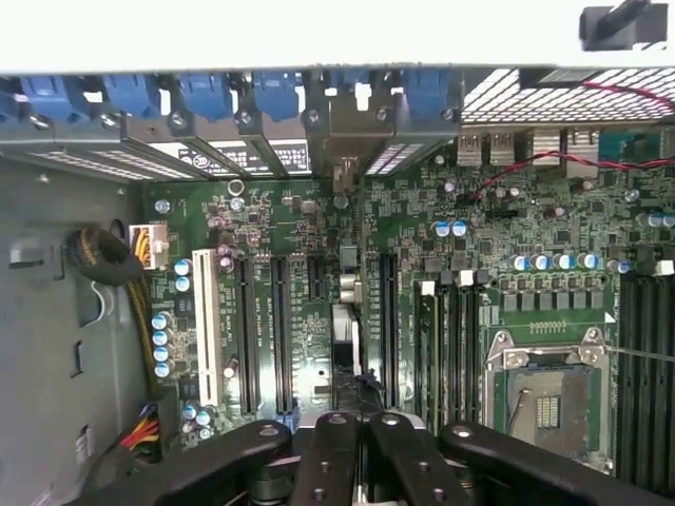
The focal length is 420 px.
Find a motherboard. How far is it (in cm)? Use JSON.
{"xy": [483, 303], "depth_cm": 24.2}
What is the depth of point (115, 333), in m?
0.21
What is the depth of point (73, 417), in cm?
17.4
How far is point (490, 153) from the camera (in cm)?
22.1
